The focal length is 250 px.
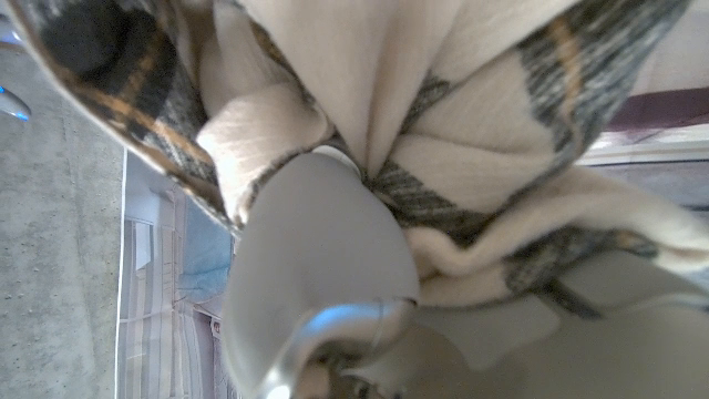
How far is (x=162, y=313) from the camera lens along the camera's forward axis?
0.703 meters

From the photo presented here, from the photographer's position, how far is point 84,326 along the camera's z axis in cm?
65.2

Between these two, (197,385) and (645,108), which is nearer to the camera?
(645,108)

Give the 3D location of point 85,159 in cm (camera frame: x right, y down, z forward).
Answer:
(-71.7, -12.9, 65.1)

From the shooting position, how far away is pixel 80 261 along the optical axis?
643mm

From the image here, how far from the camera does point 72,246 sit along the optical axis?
62.9 cm

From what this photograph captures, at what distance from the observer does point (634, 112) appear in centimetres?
25.5

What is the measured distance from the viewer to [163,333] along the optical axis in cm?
70.9

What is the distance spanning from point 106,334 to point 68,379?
0.105 metres

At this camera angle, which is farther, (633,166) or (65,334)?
(65,334)

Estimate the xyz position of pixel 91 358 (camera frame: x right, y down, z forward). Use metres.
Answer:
(-0.716, 0.365, 0.665)

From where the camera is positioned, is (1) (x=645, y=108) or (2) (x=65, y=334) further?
(2) (x=65, y=334)

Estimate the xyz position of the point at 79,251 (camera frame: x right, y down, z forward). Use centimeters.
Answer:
(-72.2, 9.4, 64.1)

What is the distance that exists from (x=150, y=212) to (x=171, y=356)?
39.9 cm

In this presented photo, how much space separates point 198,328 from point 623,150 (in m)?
0.899

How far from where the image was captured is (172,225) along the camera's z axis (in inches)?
28.06

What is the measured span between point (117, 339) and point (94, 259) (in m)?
0.208

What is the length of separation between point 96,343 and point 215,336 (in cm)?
35.4

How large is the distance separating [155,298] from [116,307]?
0.451 ft

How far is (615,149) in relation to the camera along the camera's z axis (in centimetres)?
27.2

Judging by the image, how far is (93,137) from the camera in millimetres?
665
